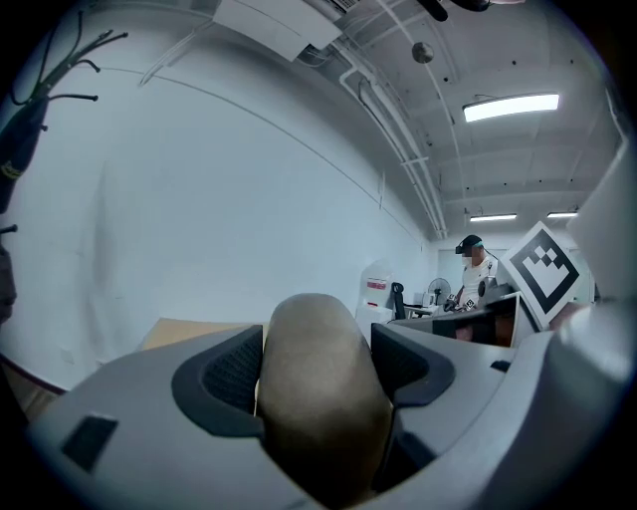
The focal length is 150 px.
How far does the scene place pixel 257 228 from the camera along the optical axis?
944 millimetres

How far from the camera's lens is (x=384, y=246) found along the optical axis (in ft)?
6.79

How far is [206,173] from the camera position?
0.72 metres

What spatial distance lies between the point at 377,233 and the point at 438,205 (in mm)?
2000

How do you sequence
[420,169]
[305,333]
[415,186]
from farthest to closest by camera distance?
[415,186] → [420,169] → [305,333]

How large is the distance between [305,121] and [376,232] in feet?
5.07

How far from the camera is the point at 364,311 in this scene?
156.3 cm

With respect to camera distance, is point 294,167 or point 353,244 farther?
point 353,244

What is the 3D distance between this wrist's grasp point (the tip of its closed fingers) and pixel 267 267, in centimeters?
95.1

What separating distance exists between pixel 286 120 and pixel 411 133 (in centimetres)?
151.3

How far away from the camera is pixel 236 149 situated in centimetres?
82.5

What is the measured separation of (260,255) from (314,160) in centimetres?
97.5

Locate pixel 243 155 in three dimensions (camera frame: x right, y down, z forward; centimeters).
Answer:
(-51.5, -66.4, 86.0)

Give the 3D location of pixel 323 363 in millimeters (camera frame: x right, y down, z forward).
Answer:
(2, 53, 63)

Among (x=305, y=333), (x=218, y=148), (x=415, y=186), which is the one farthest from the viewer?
(x=415, y=186)

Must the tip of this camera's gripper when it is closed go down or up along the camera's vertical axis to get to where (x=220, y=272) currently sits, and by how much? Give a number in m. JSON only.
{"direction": "down", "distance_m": 0.059}

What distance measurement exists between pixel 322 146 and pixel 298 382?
1699mm

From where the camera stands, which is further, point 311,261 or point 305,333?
point 311,261

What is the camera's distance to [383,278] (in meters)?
1.55

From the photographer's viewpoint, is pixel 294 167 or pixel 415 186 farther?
pixel 415 186

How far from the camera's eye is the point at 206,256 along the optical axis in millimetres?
746

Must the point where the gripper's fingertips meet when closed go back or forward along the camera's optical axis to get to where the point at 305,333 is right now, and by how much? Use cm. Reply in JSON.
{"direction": "back", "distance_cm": 3.3}

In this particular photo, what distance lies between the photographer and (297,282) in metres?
1.14

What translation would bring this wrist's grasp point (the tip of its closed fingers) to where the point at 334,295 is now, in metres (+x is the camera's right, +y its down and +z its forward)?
(0.143, 0.349, 1.303)

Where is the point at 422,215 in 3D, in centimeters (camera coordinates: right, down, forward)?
(283.8, -103.9, 361.8)

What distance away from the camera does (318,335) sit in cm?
7.5

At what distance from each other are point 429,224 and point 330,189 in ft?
13.90
